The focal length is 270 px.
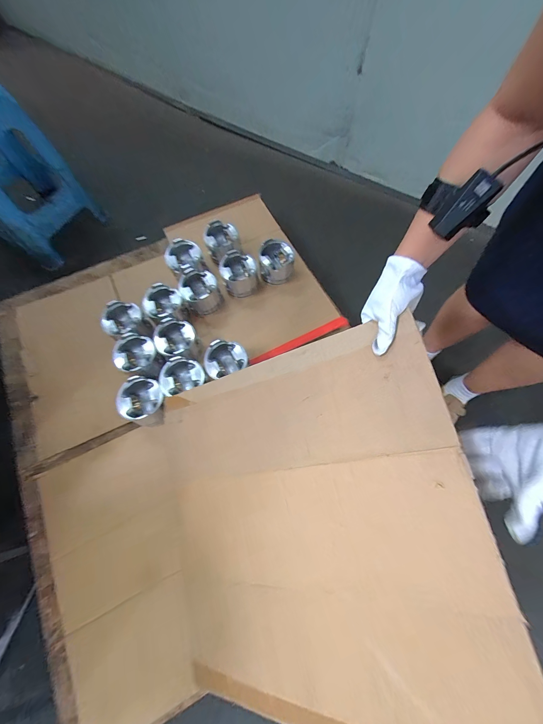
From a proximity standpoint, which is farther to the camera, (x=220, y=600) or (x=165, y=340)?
(x=165, y=340)

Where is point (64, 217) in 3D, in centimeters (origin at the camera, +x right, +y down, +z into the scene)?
(-80.9, -56.6, 107.3)

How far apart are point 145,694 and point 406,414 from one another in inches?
30.51

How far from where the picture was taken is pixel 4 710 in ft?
2.12

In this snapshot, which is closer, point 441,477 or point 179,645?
point 441,477

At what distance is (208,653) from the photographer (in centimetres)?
55.0

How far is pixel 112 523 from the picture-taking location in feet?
2.18

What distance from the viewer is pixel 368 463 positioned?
0.40 meters

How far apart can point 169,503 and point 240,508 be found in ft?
0.84

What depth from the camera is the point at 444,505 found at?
0.35m

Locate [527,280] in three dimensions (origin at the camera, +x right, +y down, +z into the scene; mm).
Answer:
(470, -150, 503)

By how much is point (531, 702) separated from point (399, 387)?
36.8 centimetres

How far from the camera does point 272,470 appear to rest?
48.6 centimetres

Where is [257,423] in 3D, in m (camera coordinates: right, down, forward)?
(-0.026, 0.116, 0.516)

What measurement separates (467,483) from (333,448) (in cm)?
17.2

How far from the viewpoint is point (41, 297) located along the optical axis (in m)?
0.92

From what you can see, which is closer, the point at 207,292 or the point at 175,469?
the point at 175,469

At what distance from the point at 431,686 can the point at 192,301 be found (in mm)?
874

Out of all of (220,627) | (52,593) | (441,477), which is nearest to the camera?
(441,477)

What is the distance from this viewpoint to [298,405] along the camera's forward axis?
47.9 cm

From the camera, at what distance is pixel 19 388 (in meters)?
0.83

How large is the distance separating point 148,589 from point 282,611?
13.64 inches

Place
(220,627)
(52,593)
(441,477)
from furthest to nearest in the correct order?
1. (52,593)
2. (220,627)
3. (441,477)
